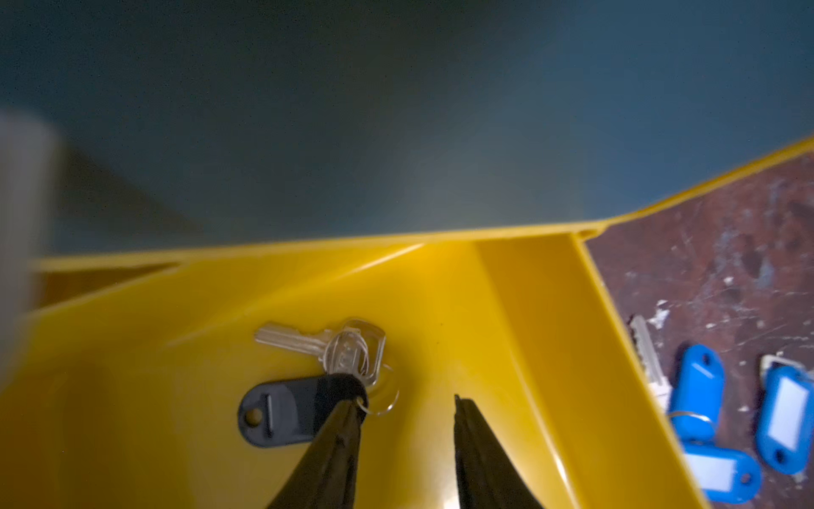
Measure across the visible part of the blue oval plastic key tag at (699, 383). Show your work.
Real size ~ 4.5 cm
Opposite edges: (688, 441), (707, 348)
Apparent size = sqrt((707 - 688)**2 + (441 - 348)**2) = 95 px
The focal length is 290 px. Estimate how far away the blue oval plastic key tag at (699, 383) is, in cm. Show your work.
Distance from the camera = focal length * real size / apparent size = 290 * 4.5 / 95 = 13.7 cm
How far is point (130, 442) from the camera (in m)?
0.107
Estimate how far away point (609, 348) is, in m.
0.085
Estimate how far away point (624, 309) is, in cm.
14.8
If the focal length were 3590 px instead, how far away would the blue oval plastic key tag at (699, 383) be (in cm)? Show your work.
Distance from the camera = focal length * real size / apparent size = 3590 * 4.5 / 95 = 170.1 cm
